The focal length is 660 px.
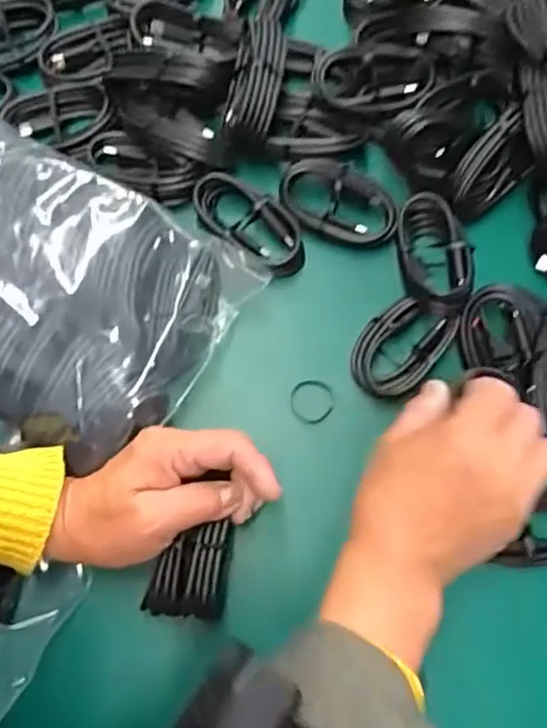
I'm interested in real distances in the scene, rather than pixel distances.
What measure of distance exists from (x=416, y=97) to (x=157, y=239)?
0.18m

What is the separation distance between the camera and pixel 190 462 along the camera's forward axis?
319 mm

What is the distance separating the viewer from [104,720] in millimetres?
361

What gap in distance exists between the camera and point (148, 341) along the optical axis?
35.8cm

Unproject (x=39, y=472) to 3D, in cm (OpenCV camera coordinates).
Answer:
(-11.7, 5.6, 32.8)

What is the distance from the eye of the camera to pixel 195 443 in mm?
320

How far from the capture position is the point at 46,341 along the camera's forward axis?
36.2 cm

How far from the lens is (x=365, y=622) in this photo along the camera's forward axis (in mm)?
277

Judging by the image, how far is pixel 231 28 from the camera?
0.44 m

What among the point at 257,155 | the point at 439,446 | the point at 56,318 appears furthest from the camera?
the point at 257,155

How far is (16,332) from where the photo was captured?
0.36 meters

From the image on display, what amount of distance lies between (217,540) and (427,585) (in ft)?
0.35

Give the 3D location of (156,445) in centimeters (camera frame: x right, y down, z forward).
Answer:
(-5.7, 4.1, 31.9)

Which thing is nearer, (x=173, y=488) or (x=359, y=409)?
(x=173, y=488)

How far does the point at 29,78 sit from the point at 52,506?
0.29m

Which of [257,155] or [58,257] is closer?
[58,257]

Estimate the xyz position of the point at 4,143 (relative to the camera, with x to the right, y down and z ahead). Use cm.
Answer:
(-15.4, -12.5, 39.6)

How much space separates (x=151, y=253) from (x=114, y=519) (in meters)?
0.16

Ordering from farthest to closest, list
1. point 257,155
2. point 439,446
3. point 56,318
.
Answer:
point 257,155 > point 56,318 > point 439,446

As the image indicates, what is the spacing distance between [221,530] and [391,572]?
0.315 ft

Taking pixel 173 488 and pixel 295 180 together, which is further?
pixel 295 180

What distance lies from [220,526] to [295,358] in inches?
5.26

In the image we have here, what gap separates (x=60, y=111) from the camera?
0.44m
